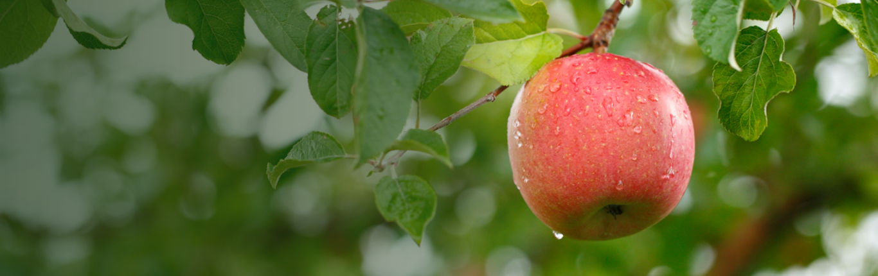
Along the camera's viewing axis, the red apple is 10.3 inches out.
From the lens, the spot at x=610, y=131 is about 10.3 inches away.
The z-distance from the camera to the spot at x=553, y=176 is 10.6 inches.
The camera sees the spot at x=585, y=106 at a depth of 10.5 inches.
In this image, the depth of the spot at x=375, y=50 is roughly 7.5 inches.
